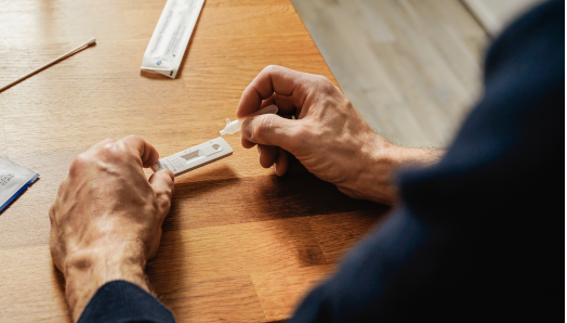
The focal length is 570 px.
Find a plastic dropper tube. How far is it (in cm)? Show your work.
Pixel: (239, 121)
Edge pixels: (221, 132), (276, 106)
Size in the image = √((276 - 221)² + (132 - 106)²) = 61 px
True size ≈ 4.6 cm
Depth = focal length × true size / size in the image = 570 × 4.6 / 61 = 43.0 cm
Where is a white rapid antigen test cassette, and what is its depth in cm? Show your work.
Pixel: (195, 157)
Edge pixels: (153, 169), (232, 147)
Size in the image = √((232 - 153)² + (169 - 147)²) = 82 px
True size ≈ 5.9 cm
Depth = focal length × true size / size in the image = 570 × 5.9 / 82 = 41.0 cm
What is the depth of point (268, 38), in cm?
51.6
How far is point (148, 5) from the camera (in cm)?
52.2
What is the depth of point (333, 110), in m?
0.428
